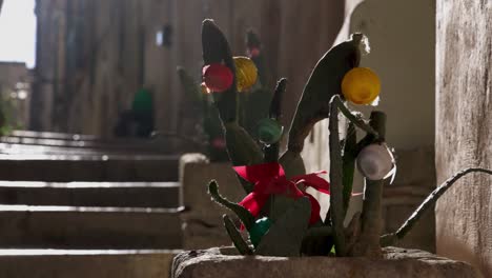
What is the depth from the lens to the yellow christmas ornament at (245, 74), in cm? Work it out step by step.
Edges: (240, 56), (245, 91)
Actual size across the line of sight: about 6.4 cm
Apparent size = sqrt((245 - 240)^2 + (91 - 56)^2) = 35 px
Focal length: about 1430 px
Distance = focal length * actual size / apparent size = 1430 * 6.4 / 35 = 261.5 cm
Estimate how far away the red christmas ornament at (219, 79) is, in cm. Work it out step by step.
Edges: (202, 78), (233, 78)
Actual size across the line of sight: about 5.4 cm
Apparent size = 233 - 202 = 31 px
Distance = focal length * actual size / apparent size = 1430 * 5.4 / 31 = 249.1 cm
